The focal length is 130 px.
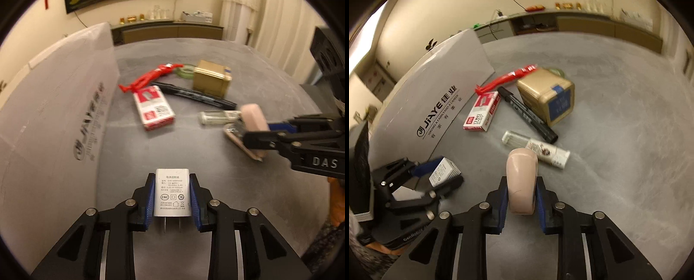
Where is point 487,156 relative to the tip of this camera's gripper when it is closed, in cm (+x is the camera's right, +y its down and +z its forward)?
(-3.8, -2.5, 1.5)

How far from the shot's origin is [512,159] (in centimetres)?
10.3

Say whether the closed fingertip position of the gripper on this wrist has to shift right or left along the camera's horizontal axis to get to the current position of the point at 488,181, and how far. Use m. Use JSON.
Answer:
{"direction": "left", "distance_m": 0.035}

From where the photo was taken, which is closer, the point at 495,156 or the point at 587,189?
the point at 587,189

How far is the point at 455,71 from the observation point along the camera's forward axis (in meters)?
0.183

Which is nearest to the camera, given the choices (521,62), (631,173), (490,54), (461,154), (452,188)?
(631,173)

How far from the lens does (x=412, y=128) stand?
0.157 meters

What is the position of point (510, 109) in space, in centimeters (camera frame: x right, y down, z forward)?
(-1.4, -4.7, 16.7)

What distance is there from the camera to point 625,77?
0.144m

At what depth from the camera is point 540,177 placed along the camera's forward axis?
112 mm

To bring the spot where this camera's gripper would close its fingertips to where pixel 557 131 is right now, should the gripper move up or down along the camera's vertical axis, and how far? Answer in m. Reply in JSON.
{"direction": "up", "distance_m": 0.052}

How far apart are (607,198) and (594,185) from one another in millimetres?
17

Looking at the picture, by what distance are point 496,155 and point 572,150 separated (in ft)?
0.259

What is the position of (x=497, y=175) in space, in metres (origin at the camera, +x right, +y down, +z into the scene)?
(-0.024, 0.029, 0.131)

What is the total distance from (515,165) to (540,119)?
0.061 metres

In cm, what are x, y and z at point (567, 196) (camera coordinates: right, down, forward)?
(4.1, 4.3, 10.5)

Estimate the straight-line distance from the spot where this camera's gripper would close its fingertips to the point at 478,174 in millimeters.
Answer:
48

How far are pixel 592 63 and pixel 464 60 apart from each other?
228 mm

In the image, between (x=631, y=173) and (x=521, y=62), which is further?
(x=521, y=62)

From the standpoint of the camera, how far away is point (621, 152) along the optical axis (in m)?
0.106

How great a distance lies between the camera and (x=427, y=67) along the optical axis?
0.464 ft

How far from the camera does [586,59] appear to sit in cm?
18.4

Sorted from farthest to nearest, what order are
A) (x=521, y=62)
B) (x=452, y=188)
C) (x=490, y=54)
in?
(x=490, y=54), (x=521, y=62), (x=452, y=188)

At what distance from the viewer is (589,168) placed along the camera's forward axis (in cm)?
11.0

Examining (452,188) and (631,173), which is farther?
(452,188)

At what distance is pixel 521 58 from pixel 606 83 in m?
0.173

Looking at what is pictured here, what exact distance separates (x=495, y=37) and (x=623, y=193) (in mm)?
1670
